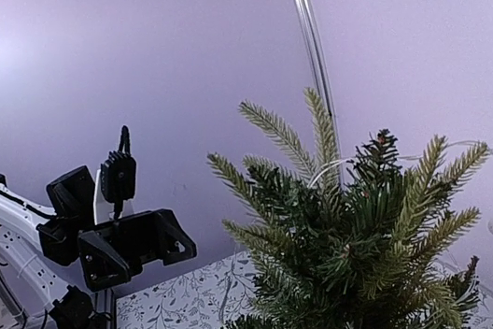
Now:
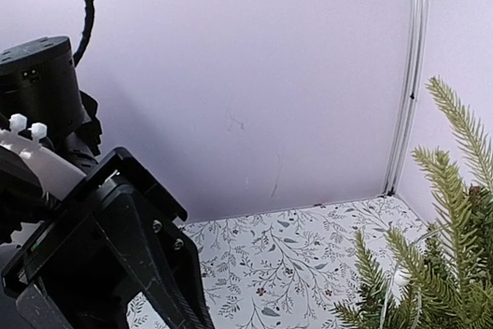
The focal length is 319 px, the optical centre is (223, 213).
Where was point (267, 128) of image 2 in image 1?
[207, 183]
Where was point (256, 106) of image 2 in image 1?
[191, 166]
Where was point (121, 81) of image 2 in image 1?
hidden
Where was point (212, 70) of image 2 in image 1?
[145, 146]
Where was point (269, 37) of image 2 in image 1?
[185, 105]
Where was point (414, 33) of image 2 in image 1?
[313, 58]
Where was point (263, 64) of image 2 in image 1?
[187, 129]
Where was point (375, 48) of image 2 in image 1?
[282, 83]
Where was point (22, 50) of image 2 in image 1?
moved
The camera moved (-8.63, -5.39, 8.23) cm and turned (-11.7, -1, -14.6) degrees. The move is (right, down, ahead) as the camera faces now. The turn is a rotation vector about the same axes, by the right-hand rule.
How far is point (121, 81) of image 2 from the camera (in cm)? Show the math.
In image 1: hidden, so can't triangulate
Depth ≈ 59.4 cm
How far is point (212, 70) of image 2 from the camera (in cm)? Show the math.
In image 1: (145, 146)
Lens distortion: too large to triangulate
Depth ≈ 61.2 cm
